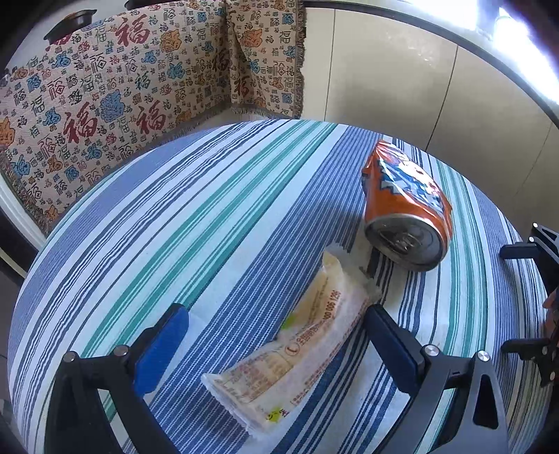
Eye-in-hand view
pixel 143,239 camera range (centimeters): 14.1
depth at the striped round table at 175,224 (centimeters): 15.0
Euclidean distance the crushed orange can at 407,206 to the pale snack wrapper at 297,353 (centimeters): 8.7
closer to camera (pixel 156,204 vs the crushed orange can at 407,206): crushed orange can at 407,206
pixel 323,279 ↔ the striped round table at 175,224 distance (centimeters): 11.5
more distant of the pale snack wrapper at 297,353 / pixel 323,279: pixel 323,279
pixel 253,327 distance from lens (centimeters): 10.8
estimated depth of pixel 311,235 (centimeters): 14.4
